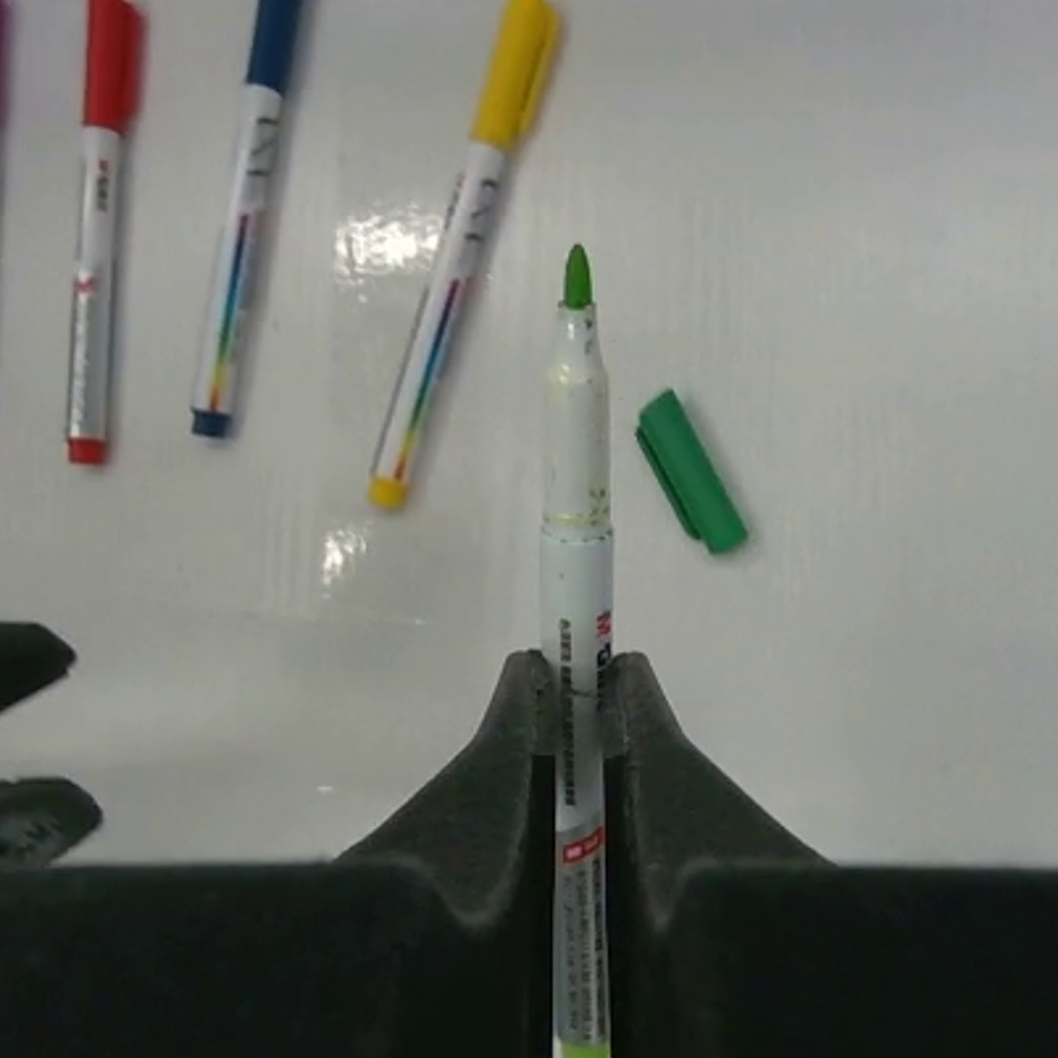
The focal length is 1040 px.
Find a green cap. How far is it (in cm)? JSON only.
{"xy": [669, 440], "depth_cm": 25.6}
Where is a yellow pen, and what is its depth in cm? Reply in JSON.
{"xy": [525, 46], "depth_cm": 26.8}
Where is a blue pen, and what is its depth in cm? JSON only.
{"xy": [248, 169], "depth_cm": 29.0}
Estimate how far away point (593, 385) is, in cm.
12.7
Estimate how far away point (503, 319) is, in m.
0.28
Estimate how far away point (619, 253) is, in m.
0.27
